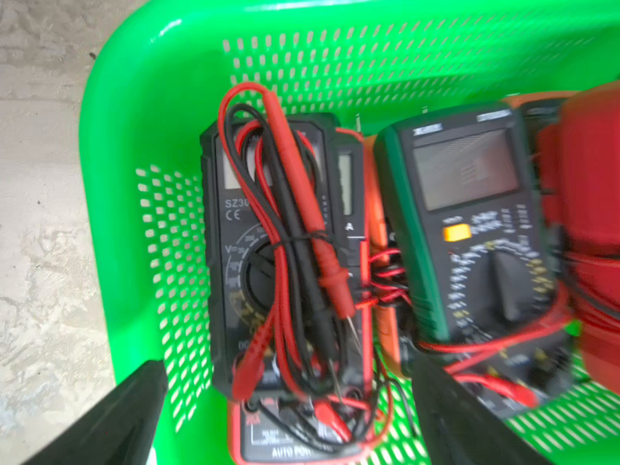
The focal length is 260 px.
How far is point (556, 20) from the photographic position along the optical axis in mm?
148

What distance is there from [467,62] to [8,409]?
400 mm

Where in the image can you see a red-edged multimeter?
(292, 451)

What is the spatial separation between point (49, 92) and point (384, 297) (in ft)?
0.919

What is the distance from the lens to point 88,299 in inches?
7.45

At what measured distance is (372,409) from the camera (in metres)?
0.144

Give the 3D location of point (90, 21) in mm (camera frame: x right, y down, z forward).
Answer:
(-164, -148, 178)

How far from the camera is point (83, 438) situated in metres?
0.058

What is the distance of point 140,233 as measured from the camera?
0.114m

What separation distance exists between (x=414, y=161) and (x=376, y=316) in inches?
4.21

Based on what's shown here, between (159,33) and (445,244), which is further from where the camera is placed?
(445,244)

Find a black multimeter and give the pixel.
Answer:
(230, 218)

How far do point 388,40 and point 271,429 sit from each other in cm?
20.1

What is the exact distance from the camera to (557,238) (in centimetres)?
17.1

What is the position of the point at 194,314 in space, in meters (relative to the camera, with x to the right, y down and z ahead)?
(-0.069, 0.045, 0.151)

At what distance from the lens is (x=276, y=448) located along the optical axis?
5.54 inches

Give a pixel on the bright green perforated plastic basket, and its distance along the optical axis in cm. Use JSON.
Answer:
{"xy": [111, 161], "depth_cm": 10.2}

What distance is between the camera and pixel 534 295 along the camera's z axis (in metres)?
0.155

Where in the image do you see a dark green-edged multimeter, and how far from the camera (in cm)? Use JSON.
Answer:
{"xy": [474, 225], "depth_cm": 14.9}

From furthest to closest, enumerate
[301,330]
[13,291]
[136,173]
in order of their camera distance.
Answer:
[13,291] > [136,173] > [301,330]

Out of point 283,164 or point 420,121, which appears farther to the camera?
point 420,121
